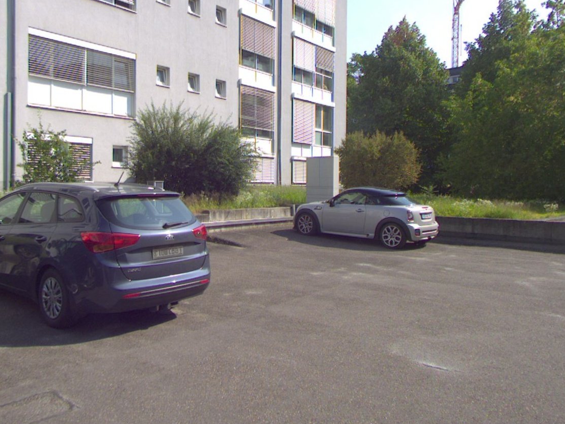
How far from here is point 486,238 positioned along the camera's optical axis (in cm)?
1344

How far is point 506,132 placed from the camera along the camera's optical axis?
2106cm

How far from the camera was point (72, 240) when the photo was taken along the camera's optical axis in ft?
15.9

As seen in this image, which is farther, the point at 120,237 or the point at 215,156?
the point at 215,156

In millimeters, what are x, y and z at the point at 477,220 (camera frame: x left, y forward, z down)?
(-4856, 13767, 197)

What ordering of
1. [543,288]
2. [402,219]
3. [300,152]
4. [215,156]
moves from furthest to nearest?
[300,152]
[215,156]
[402,219]
[543,288]

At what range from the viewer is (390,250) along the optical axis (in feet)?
38.3

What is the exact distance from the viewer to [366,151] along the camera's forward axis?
79.2ft

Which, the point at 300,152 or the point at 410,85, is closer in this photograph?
the point at 300,152

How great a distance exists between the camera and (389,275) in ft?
28.6

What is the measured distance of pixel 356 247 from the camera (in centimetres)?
1189

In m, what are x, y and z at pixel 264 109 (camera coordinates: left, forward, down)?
(0.95, 25.28, -4.95)

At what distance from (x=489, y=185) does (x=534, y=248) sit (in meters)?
9.65

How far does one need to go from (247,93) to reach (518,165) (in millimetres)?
11426

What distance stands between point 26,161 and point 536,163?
1847cm

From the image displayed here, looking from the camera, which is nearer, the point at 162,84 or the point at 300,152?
the point at 162,84

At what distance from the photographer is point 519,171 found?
21.0 metres

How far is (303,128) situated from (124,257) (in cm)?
2280

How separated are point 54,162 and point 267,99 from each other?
1357 cm

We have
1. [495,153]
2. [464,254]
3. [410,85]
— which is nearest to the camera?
[464,254]

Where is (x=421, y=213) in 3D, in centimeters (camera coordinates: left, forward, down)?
(-319, 1249, 3)

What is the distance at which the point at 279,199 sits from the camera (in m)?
16.7

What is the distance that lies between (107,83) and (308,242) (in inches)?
366
